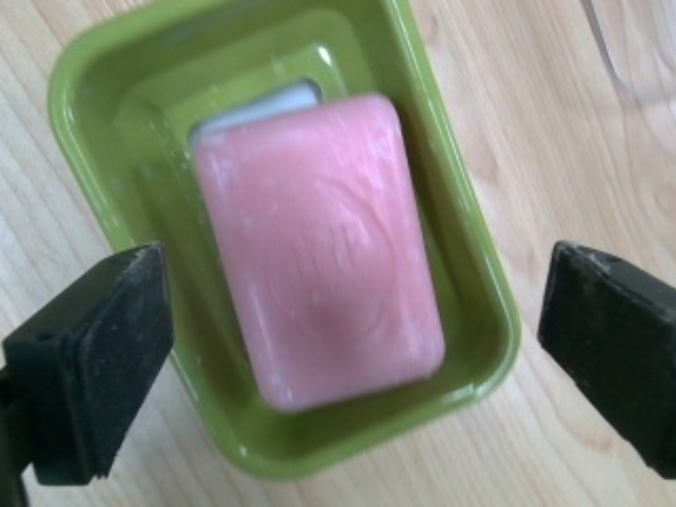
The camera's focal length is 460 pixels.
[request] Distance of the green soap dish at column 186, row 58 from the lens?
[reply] 4.9 in
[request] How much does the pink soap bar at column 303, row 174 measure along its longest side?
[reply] 2.8 in
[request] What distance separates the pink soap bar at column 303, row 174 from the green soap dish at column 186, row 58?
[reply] 1.9 in
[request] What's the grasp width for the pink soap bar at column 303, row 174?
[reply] 1.9 in
